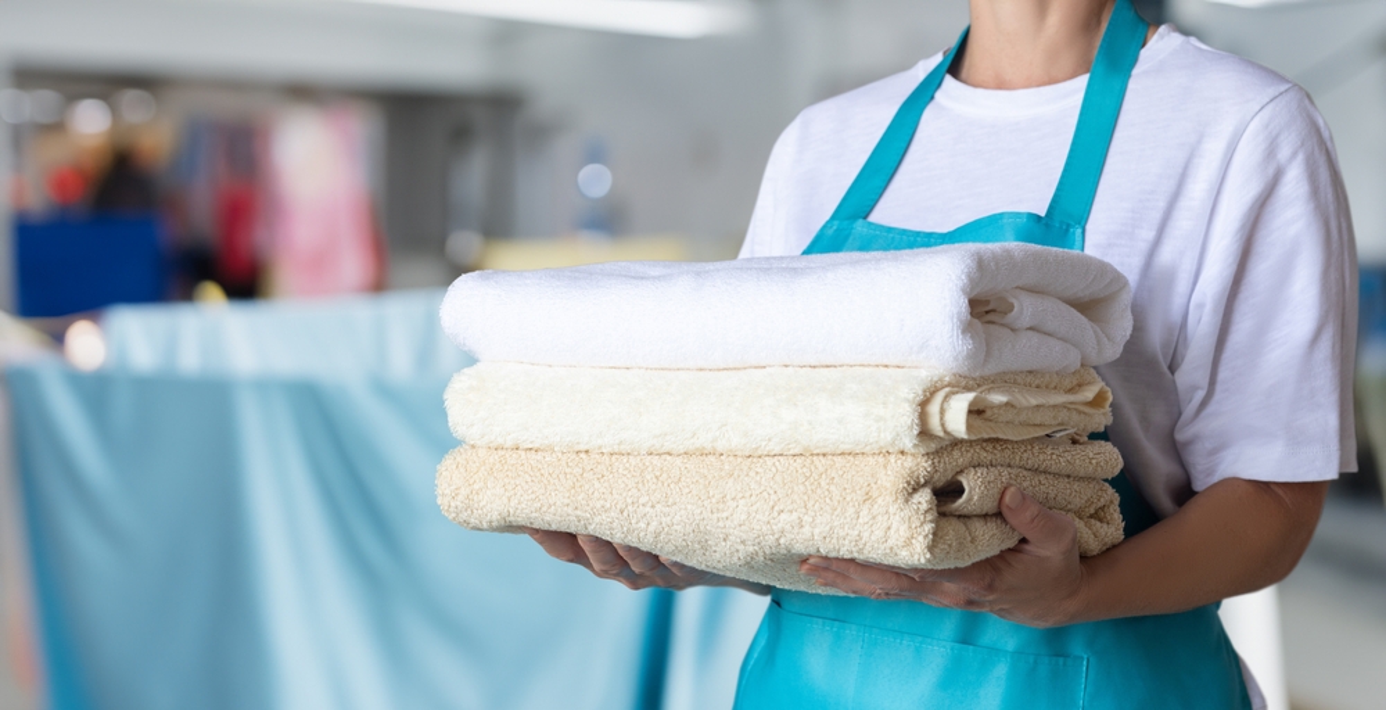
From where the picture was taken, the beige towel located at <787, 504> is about 101 cm away.
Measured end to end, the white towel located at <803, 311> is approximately 41 cm.
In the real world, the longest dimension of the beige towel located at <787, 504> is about 40 cm.
